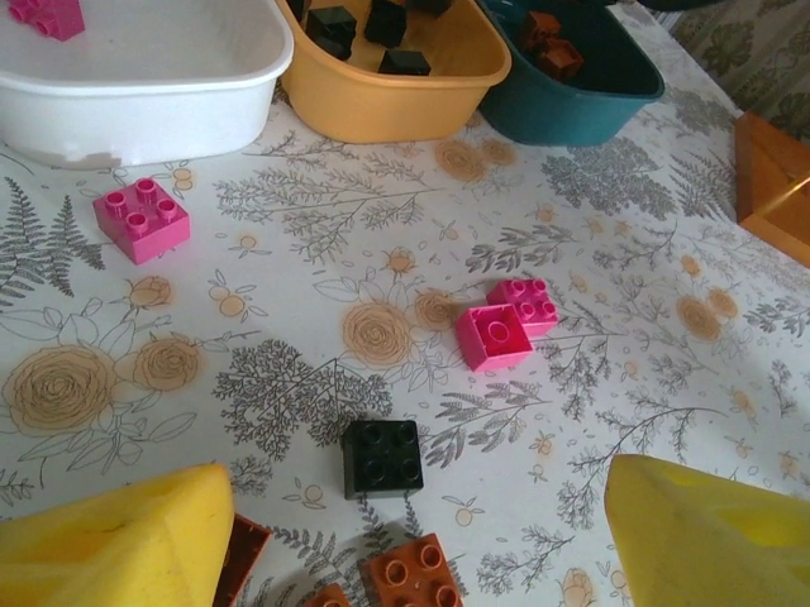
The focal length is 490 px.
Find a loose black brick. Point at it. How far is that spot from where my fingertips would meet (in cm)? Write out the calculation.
Where the fingertips would meet: at (418, 484), depth: about 9.4 cm
Loose black brick: at (382, 455), depth: about 21.9 cm
Forward = object depth - fingertip depth = 21.9 - 9.4 = 12.5 cm
Right of the fingertips: about -1.4 cm
Down from the fingertips: about 3.3 cm
Distance = sqrt(forward^2 + right^2 + down^2) = sqrt(12.5^2 + (-1.4)^2 + 3.3^2) = 13.0 cm
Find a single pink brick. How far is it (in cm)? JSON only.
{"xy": [142, 218], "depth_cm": 23.7}
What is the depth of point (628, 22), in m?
0.65
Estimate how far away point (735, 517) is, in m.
0.07
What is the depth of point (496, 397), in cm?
27.8
